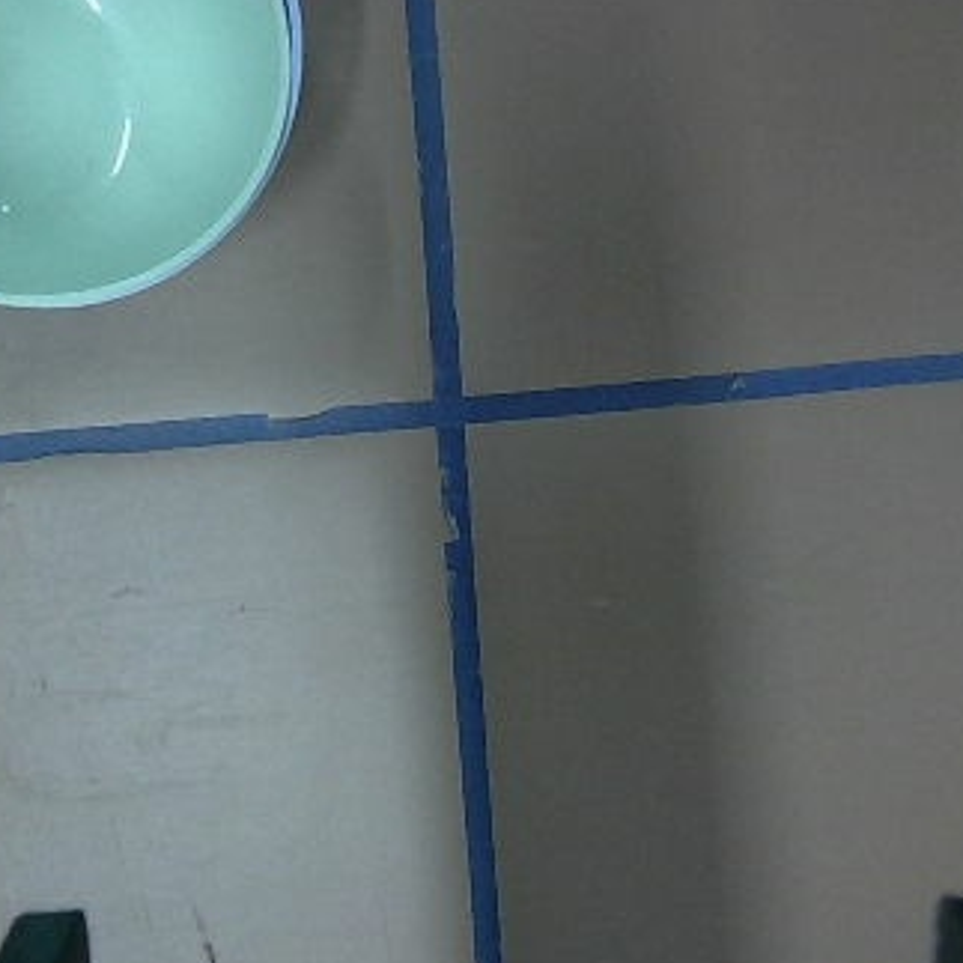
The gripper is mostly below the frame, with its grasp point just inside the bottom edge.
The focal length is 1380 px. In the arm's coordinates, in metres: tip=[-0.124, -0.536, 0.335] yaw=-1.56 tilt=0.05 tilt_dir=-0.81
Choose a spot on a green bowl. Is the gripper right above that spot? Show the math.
Green bowl: pixel (7, 40)
Spot straight below the gripper: (403, 530)
Gap right in the picture: about -0.126 m
Gap up in the picture: about 0.168 m
Picture right, in the arm's axes = (cos(yaw), sin(yaw)) = (cos(-1.56), sin(-1.56)) = (0.011, -1.000)
Picture up, in the arm's axes = (-sin(yaw), cos(yaw)) = (1.000, 0.011)
Move = gap right * picture right + gap up * picture up = -0.126 * (0.011, -1.000) + 0.168 * (1.000, 0.011) = (0.167, 0.128) m
New position = tip + move = (-0.124, -0.536) + (0.167, 0.128) = (0.043, -0.408) m
Distance to move = sqrt(0.167^2 + 0.128^2) = 0.210 m
Lined up (within 0.02 m)? 0.210 >= 0.02, so no
